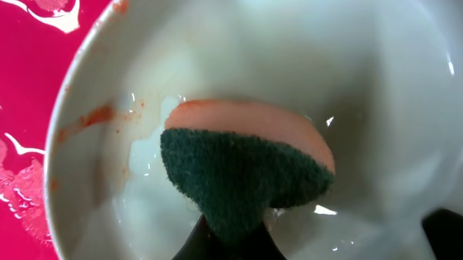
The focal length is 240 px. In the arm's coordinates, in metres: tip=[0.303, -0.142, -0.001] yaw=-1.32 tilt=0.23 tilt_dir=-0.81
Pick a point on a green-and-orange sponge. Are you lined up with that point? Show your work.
Green-and-orange sponge: at (246, 170)
Where the gripper would land: (226, 202)
Error right in the image ≈ 0.002 m
Error up in the image ≈ 0.029 m
Image right, in the arm's axes = (cos(yaw), sin(yaw)) = (cos(-1.32), sin(-1.32)) = (0.248, -0.969)
Image up, in the arm's axes = (-sin(yaw), cos(yaw)) = (0.969, 0.248)
Move = error right × image right + error up × image up = 0.002 × (0.248, -0.969) + 0.029 × (0.969, 0.248) = (0.029, 0.005) m
Goal = tip + move = (0.303, -0.142) + (0.029, 0.005) = (0.332, -0.137) m
Length of the move = √(0.029² + 0.005²) = 0.029 m
Lined up (within 0.02 m)? 0.029 ≥ 0.02, so no
